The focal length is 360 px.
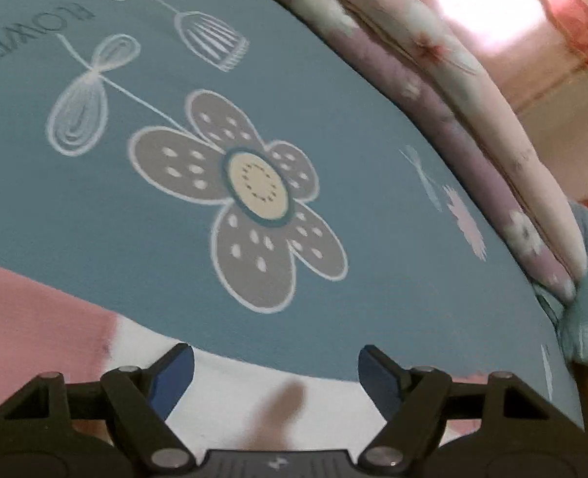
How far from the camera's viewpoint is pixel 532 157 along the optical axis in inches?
27.76

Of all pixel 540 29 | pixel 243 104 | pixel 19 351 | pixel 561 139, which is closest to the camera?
pixel 19 351

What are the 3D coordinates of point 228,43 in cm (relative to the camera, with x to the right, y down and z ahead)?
(-6.6, -20.8, 34.1)

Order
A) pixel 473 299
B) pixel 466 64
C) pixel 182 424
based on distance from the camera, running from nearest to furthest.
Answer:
pixel 182 424 → pixel 473 299 → pixel 466 64

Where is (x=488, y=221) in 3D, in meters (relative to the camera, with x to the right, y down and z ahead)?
(0.466, -0.049, 0.781)

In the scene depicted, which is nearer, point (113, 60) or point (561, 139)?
point (113, 60)

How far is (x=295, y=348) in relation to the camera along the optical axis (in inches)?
8.00

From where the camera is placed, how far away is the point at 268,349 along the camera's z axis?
0.622 ft

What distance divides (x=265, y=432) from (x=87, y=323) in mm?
94

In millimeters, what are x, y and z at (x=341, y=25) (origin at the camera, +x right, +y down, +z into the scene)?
(92, -399, 589)

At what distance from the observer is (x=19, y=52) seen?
16.1 centimetres

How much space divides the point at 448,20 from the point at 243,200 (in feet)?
6.93

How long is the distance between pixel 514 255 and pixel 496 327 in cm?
45.6

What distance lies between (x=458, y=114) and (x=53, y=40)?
2.358 feet

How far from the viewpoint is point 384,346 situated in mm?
260

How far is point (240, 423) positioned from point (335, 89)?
0.46 m

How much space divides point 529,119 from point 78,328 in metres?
2.60

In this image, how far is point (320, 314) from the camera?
0.759 feet

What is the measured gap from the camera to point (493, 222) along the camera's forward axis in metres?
0.78

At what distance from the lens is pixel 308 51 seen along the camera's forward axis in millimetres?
503

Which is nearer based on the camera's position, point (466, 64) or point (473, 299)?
point (473, 299)

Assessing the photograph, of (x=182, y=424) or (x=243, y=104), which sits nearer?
(x=182, y=424)

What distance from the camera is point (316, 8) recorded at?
0.57 metres
